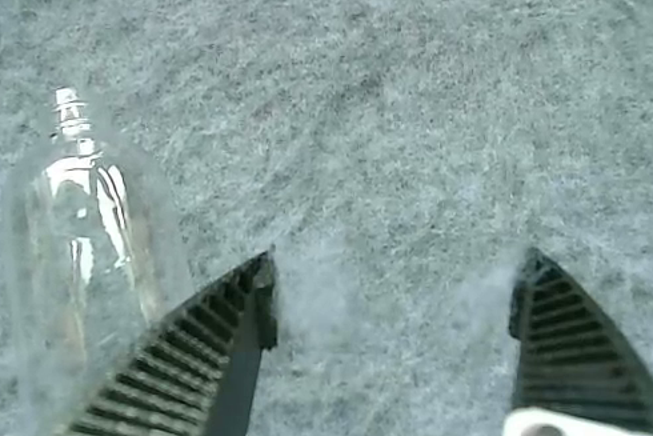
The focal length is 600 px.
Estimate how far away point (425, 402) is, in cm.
15.0
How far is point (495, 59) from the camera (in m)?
0.188
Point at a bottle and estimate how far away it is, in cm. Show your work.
Pixel: (96, 260)
Endpoints: (7, 266), (183, 248)
Apparent size = √((183 − 7)² + (266 − 248)²) = 177 px
Real size ≈ 5.1 cm
Depth = focal length × real size / apparent size = 600 × 5.1 / 177 = 17.3 cm
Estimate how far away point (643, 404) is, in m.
0.084
